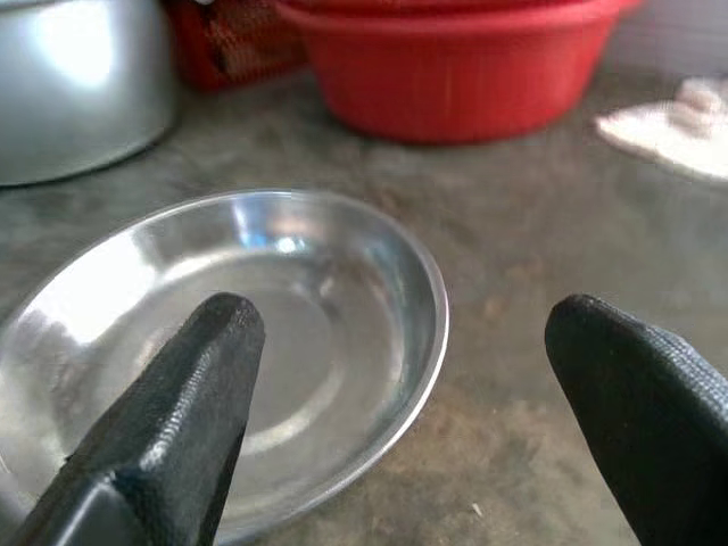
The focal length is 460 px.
How much is the distance from point column 344, row 314 to point column 687, row 82?
Options: 0.351 m | 0.250 m
0.351 m

How much is the distance from point column 572, row 152 to point column 373, row 375?
Options: 0.231 m | 0.109 m | 0.051 m
0.231 m

How much is the distance from point column 339, row 270 to point column 689, row 302?
Options: 0.164 m | 0.340 m
0.164 m

So how far away from us is point column 344, row 314 in this picture?
Options: 0.104 m | 0.214 m
0.214 m

Camera distance of point column 687, row 82?
Options: 0.369 m | 0.182 m
0.369 m

How far away from the viewer does point column 373, row 375 sit?
Options: 0.189 m | 0.398 m | 0.577 m | 0.274 m
0.189 m

Need to know the nearer one: point column 572, row 152 or point column 411, row 67.
Options: point column 572, row 152 | point column 411, row 67
point column 411, row 67

Give me the depth of point column 689, row 302.
Options: 0.212 m | 0.404 m | 0.112 m
0.212 m

